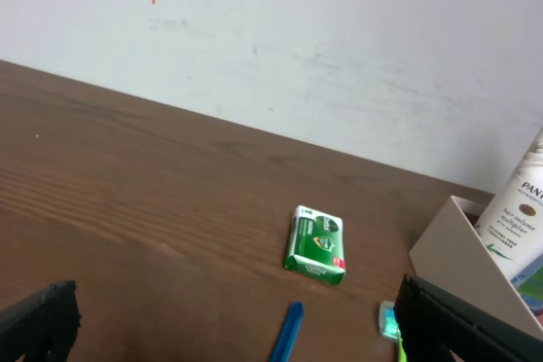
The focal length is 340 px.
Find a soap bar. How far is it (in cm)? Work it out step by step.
Location: (314, 255)
Endpoints: (290, 237), (342, 253)
Size in pixels = sqrt((342 - 290)^2 + (253 - 237)^2) = 54 px
Real size ≈ 5.5 cm
Depth = focal length * real size / size in pixels = 340 * 5.5 / 54 = 34.6 cm
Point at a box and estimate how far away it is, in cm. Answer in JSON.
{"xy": [453, 262], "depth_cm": 32.5}
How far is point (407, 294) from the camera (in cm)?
8.2
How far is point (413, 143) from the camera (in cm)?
60.1
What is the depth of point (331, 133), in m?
0.609
